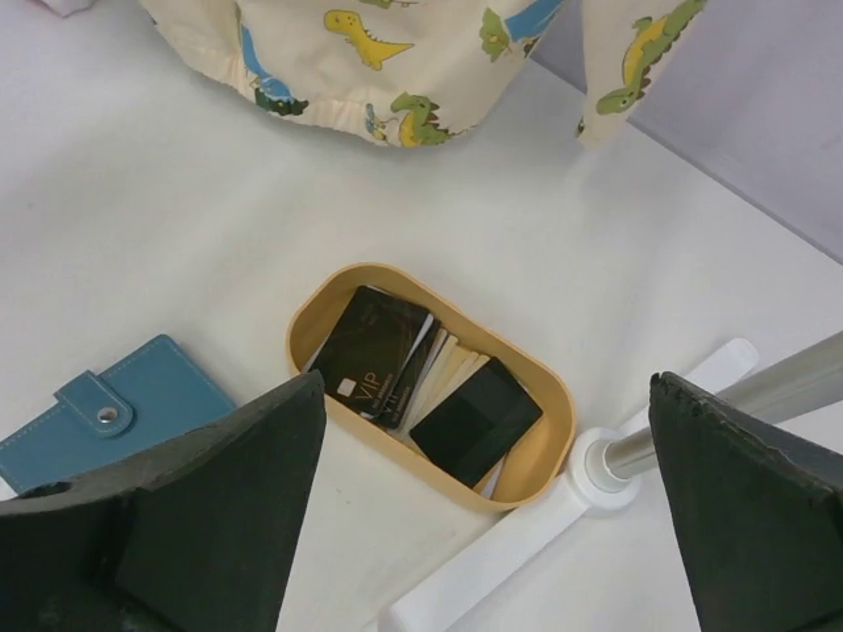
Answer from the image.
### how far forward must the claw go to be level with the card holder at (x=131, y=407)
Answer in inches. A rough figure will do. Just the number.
3

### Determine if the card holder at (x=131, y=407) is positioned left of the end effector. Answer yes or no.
Yes.

